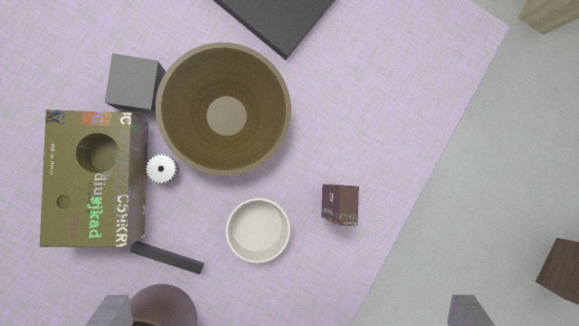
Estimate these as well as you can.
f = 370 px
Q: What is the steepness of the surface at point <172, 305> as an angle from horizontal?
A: 89°
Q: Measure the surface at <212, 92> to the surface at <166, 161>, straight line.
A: 8 centimetres
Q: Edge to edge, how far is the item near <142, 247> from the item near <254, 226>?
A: 3 centimetres
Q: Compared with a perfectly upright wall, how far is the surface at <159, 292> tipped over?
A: 2°
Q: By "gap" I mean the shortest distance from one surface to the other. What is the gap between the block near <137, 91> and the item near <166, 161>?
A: 4 centimetres
